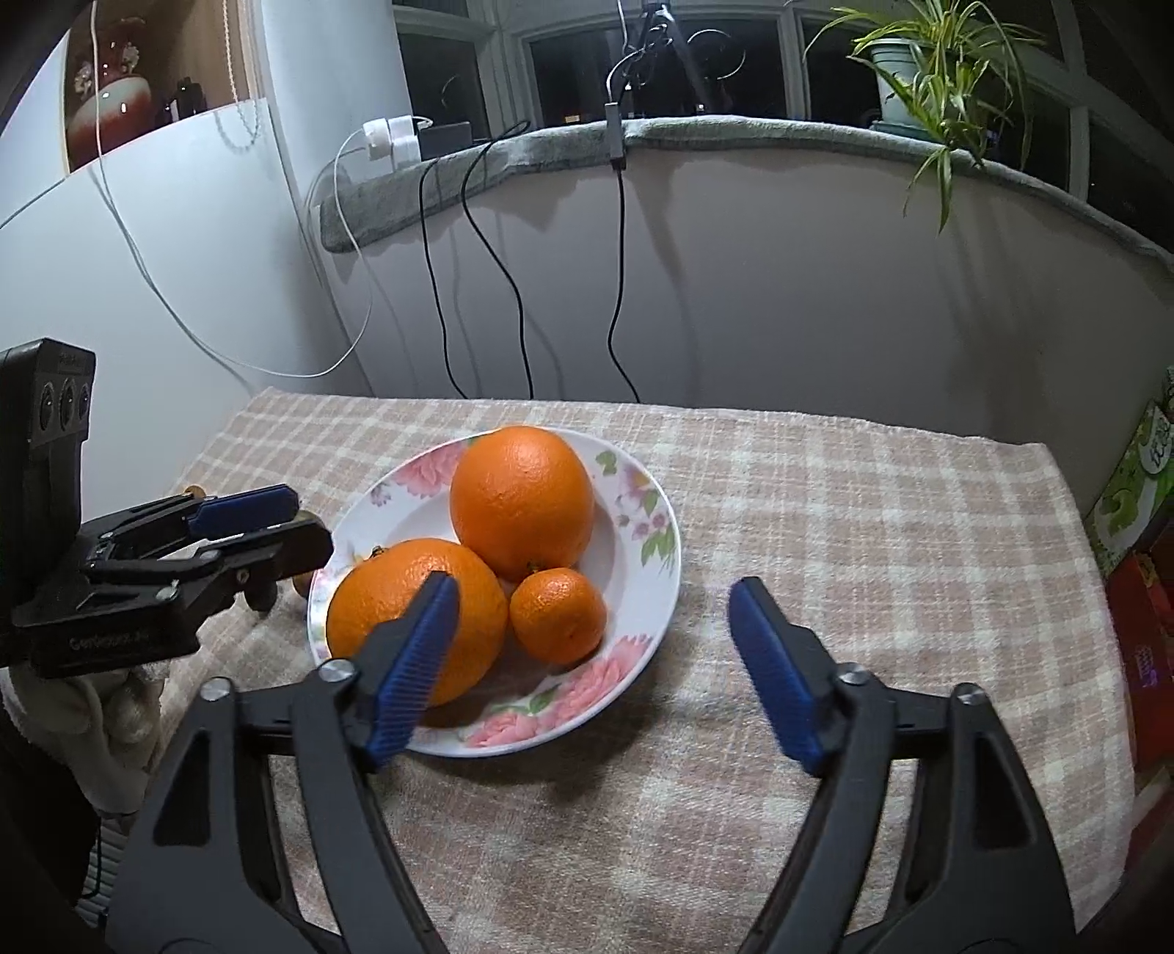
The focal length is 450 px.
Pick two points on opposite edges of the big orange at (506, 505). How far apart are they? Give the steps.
Physical span ~ 6.2 cm
Opposite edges: (452, 522), (589, 481)
Span in the image = sqrt((589 - 452)**2 + (522 - 481)**2) = 143 px
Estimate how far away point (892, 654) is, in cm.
15.4
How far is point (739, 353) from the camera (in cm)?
45.1
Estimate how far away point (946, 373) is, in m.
0.372
